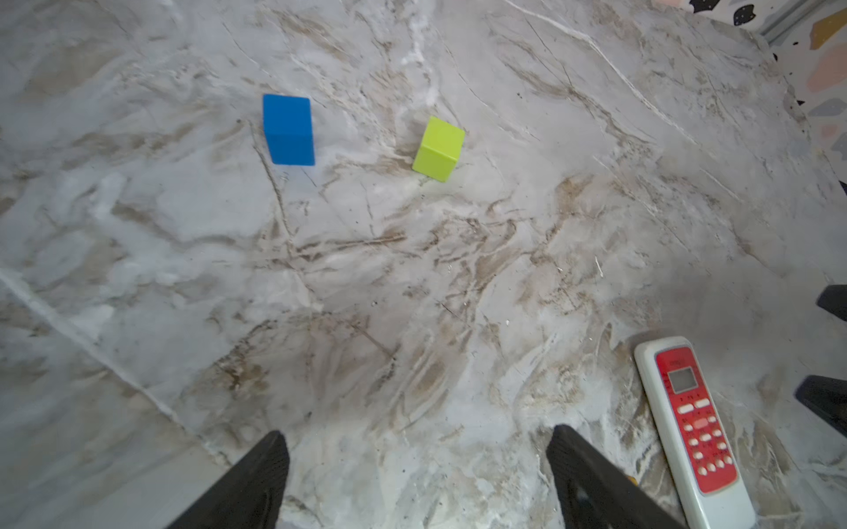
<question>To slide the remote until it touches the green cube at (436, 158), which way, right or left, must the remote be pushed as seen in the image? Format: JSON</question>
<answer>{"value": "left"}</answer>
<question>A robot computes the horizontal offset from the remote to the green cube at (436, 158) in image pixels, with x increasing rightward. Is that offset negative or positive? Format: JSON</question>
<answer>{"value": "negative"}</answer>
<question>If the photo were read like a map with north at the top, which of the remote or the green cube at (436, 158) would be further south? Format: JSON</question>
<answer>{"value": "the remote"}</answer>
